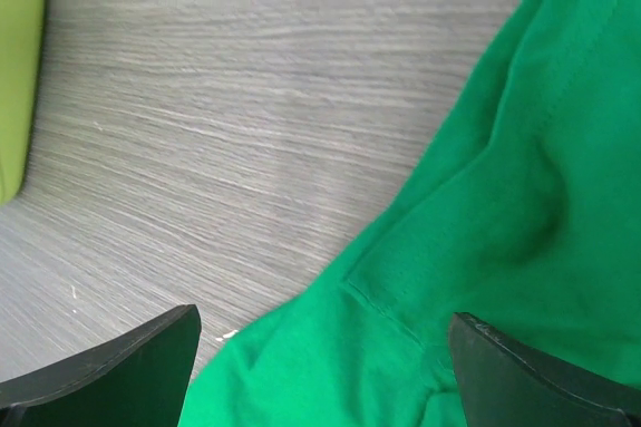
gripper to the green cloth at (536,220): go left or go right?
right
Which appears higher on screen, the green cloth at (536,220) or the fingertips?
the green cloth at (536,220)
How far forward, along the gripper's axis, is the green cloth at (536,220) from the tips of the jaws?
~0.029 meters
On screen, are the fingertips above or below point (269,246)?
below
